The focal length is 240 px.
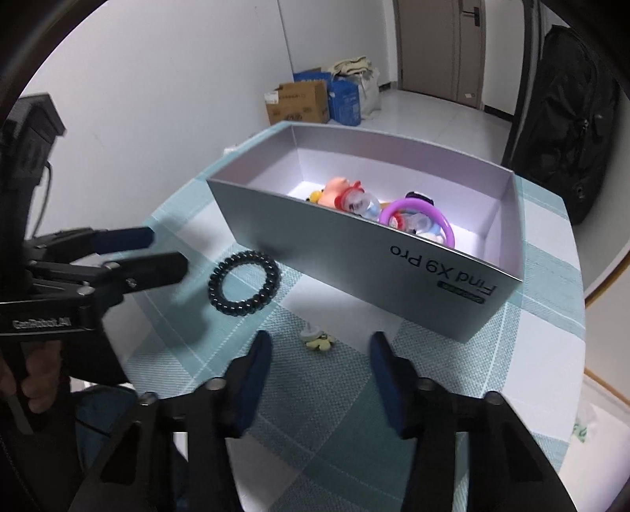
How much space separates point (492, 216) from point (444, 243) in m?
0.049

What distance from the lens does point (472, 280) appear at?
82 mm

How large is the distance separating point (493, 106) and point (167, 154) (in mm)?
2484

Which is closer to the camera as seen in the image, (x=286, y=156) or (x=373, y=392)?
(x=373, y=392)

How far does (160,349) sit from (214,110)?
1.074 meters

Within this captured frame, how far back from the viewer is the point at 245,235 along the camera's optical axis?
168 mm

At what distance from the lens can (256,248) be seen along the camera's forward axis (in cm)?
17.4

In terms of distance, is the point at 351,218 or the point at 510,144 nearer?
the point at 351,218

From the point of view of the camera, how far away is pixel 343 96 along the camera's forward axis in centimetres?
102.9

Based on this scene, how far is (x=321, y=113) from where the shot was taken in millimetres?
945

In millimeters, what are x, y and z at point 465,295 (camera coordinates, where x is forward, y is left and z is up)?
(90, -61, -9)

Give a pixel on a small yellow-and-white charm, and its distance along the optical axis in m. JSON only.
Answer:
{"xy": [315, 338], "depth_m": 0.126}

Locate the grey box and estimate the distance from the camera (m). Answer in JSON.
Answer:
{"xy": [354, 259], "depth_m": 0.118}

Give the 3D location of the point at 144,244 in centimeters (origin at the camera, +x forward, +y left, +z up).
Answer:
(16.1, 14.7, 2.4)

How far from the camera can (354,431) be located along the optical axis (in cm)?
10.0

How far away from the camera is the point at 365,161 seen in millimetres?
175

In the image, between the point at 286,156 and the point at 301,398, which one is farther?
the point at 286,156

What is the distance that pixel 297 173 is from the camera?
0.710 ft

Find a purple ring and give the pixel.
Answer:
(417, 204)

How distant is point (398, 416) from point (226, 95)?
3.933 ft
